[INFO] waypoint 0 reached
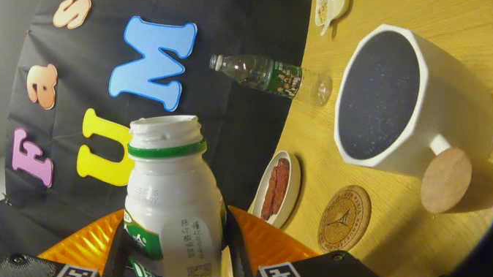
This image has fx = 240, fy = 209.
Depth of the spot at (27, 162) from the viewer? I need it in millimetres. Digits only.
796

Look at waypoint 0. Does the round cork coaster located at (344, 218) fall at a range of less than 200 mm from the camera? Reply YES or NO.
NO.

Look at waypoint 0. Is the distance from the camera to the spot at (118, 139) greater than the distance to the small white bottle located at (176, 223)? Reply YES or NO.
YES.

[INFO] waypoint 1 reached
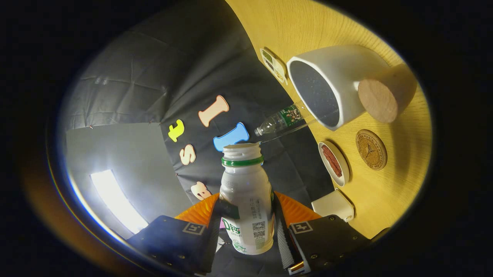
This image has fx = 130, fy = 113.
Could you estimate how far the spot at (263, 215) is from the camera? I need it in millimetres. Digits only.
98

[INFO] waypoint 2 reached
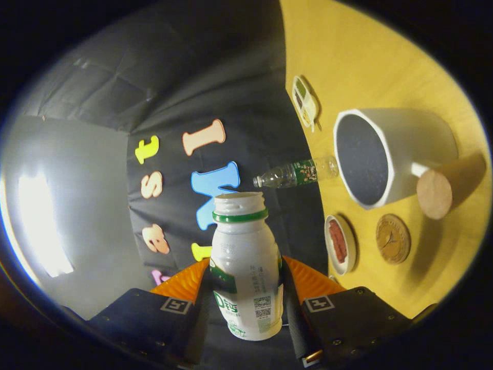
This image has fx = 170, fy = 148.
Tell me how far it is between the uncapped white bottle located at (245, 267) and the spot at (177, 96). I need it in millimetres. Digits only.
1217

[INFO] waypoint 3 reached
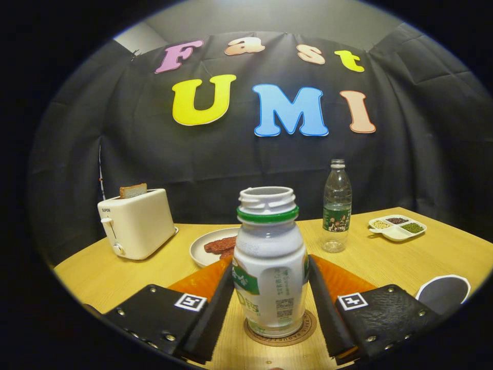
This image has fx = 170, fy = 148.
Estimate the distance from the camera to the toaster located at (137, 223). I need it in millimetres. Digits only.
291

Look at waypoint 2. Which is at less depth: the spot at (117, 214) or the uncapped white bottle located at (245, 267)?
uncapped white bottle located at (245, 267)

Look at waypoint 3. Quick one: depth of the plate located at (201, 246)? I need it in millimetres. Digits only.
324

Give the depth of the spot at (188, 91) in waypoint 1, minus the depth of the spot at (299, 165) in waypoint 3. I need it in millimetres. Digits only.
326

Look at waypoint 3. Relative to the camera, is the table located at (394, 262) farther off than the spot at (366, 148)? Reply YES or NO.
NO.

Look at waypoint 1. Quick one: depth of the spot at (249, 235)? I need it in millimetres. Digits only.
94

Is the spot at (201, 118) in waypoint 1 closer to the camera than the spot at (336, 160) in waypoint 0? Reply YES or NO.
NO.

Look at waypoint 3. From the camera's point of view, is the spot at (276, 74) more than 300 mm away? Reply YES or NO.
YES.

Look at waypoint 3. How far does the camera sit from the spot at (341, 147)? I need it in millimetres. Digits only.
634

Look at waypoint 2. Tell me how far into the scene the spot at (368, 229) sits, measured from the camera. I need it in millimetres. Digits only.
237

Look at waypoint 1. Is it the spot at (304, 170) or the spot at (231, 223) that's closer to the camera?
spot at (231, 223)

